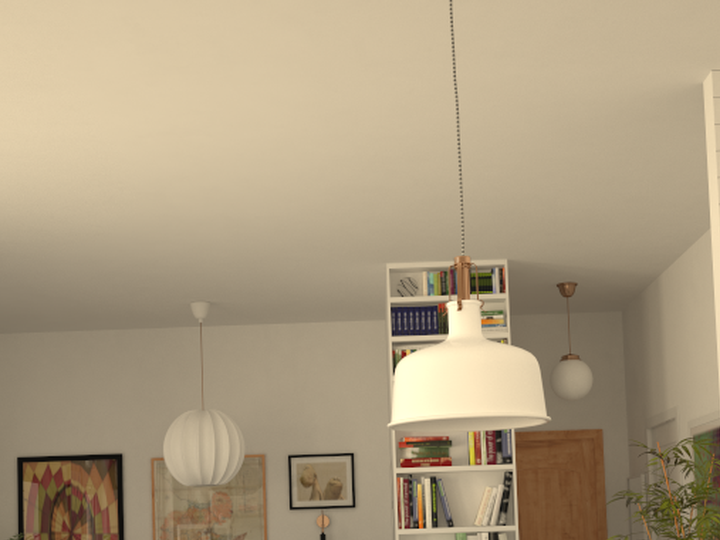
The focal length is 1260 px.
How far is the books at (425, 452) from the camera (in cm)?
745.9
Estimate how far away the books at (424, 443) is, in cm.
747.5
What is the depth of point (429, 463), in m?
7.42
